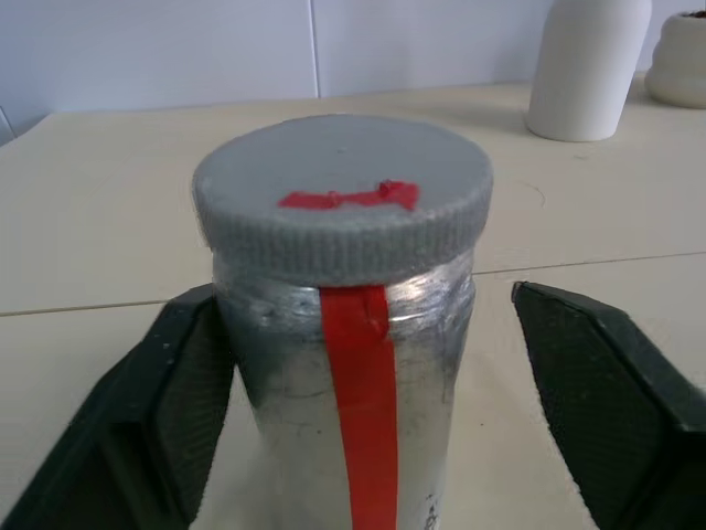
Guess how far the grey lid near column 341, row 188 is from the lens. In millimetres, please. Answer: 63 mm
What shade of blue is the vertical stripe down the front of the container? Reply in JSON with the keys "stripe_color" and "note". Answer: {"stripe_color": "red", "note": "The stripe is not blue; it is red."}
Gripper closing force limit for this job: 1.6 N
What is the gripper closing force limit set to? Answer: 1.6 N
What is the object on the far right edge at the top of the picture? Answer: a rounded pale pot
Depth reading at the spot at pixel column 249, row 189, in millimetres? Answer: 64 mm
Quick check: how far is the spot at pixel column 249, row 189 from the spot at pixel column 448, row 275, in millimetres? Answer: 32 mm
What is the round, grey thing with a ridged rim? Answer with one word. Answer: lid
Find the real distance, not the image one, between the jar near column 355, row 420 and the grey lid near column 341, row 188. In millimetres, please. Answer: 37 mm
